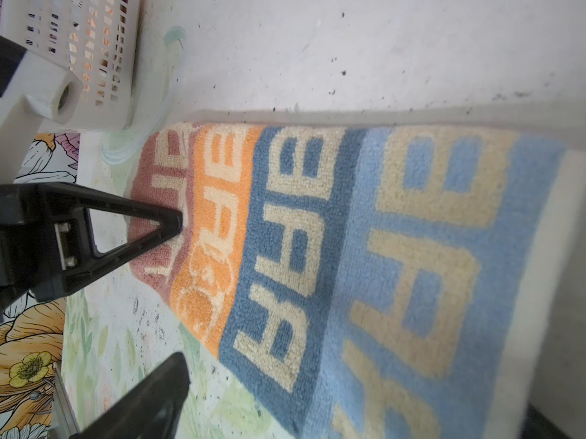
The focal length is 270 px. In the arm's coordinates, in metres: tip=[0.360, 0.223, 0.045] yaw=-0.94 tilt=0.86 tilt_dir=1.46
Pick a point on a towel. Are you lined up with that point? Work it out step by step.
Towel: at (360, 267)
Where the gripper would land, going straight down: (342, 352)
Error right in the picture ~ 0.009 m
Error up in the picture ~ 0.032 m
Picture right, in the arm's axes = (cos(yaw), sin(yaw)) = (cos(-0.94), sin(-0.94)) = (0.590, -0.808)
Picture up, in the arm's axes = (-sin(yaw), cos(yaw)) = (0.808, 0.590)
Move = error right * picture right + error up * picture up = 0.009 * (0.590, -0.808) + 0.032 * (0.808, 0.590) = (0.031, 0.012) m
New position = tip + move = (0.360, 0.223) + (0.031, 0.012) = (0.391, 0.235) m
Distance to move = sqrt(0.031**2 + 0.012**2) = 0.033 m
Lined up (within 0.02 m)? 0.033 >= 0.02, so no
